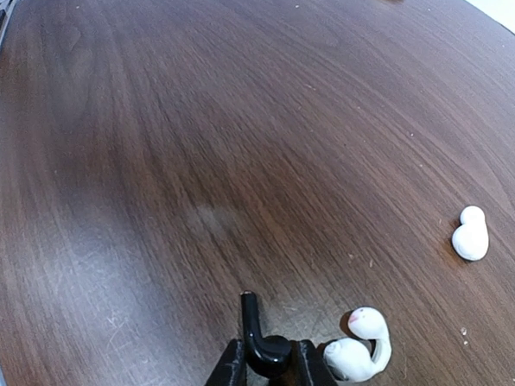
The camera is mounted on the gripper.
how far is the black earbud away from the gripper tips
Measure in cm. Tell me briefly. Roughly 0.6 cm.
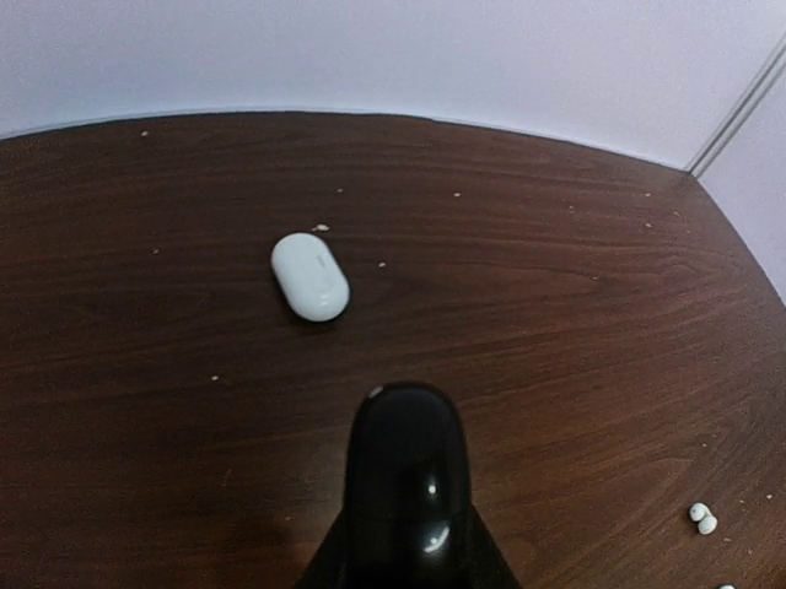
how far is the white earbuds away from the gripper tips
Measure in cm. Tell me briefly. Roughly 30.2 cm.
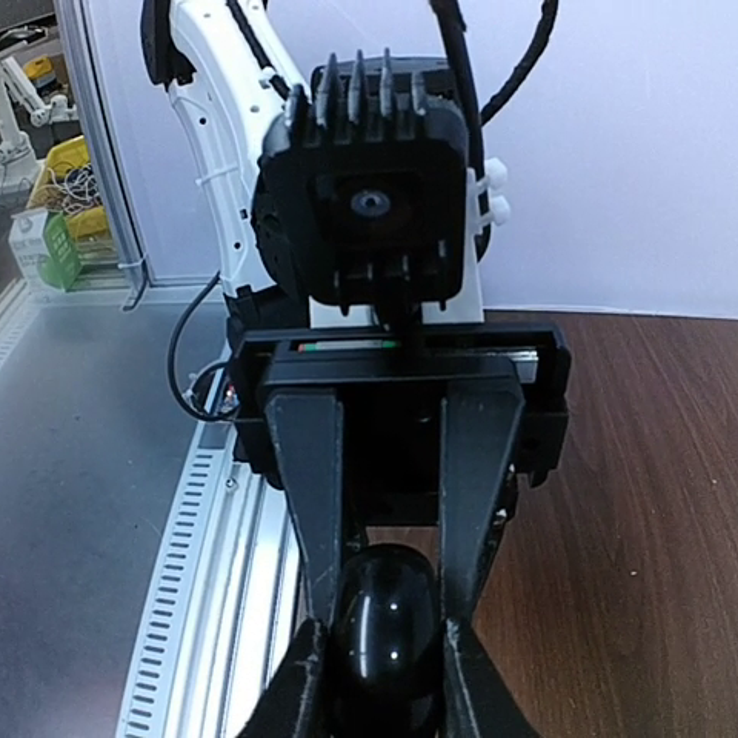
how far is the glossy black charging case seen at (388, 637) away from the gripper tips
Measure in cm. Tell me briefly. Roughly 1.1 cm.
